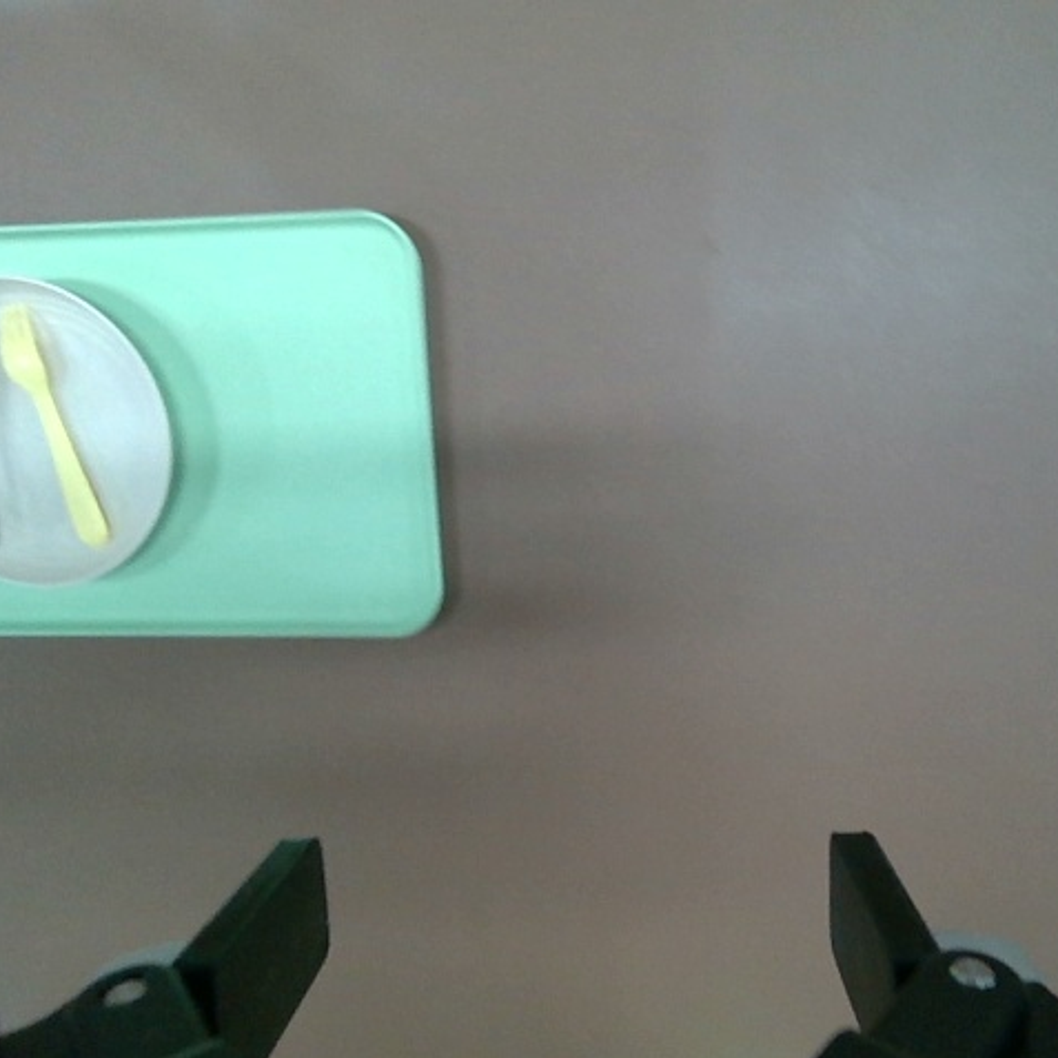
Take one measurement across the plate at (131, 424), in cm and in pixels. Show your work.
True size ≈ 19.8 cm
Edge pixels: (46, 285), (46, 584)
Size in pixels = 584 − 285 = 299 px
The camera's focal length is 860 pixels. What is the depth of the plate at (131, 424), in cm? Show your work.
Distance = focal length × true size ÷ size in pixels = 860 × 19.8 ÷ 299 = 56.9 cm
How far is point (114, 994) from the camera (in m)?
0.102
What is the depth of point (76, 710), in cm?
60.8
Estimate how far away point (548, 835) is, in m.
0.596
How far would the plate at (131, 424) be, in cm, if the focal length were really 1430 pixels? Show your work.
Distance = focal length × true size ÷ size in pixels = 1430 × 19.8 ÷ 299 = 94.7 cm
